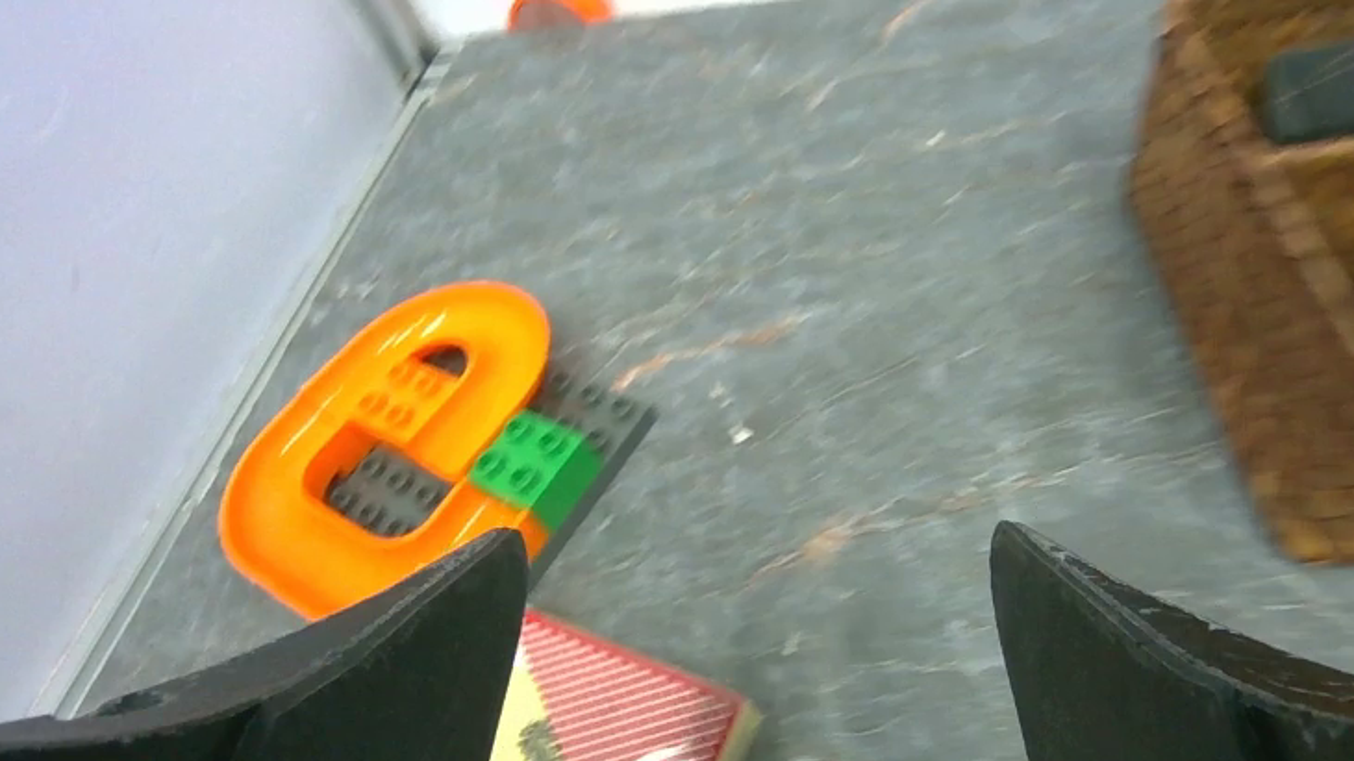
I'm wondering whether the green block is less wide than 0.57 inches.
Answer:
No
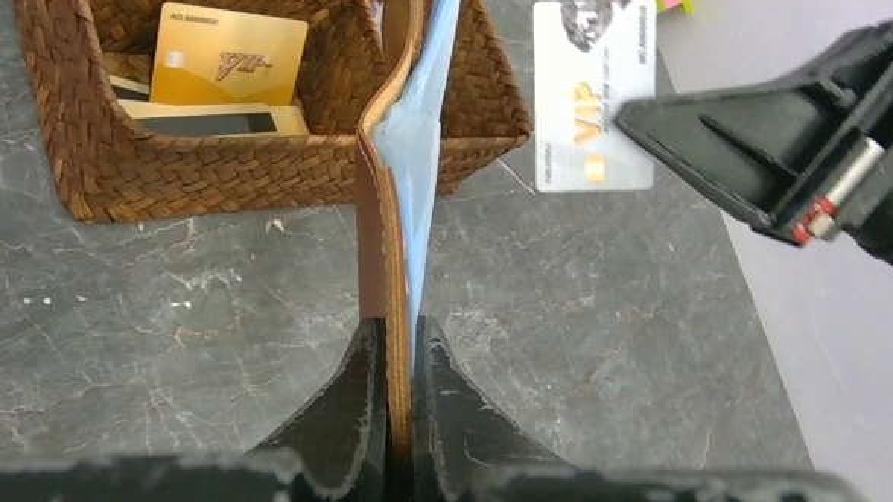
I'm wondering whether the gold-tan card near (228, 54) is less wide than 2.8 inches.
Answer:
Yes
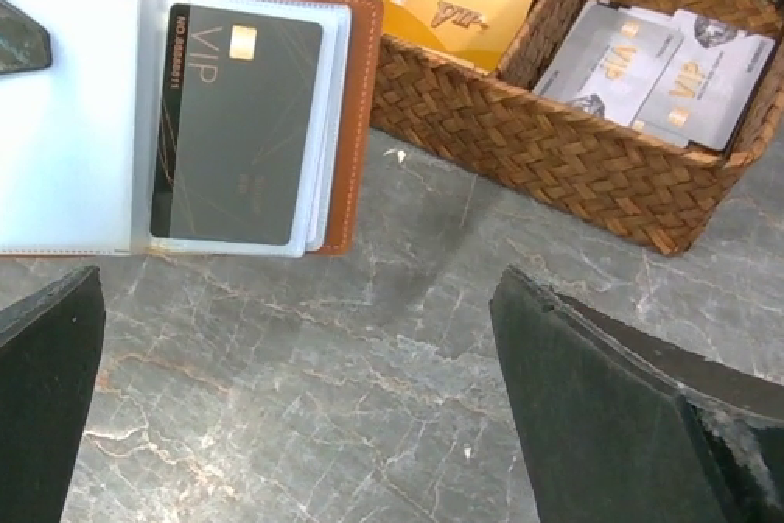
I'm wondering whether the thin card near (241, 56) is less wide than 3.3 inches.
Answer:
Yes
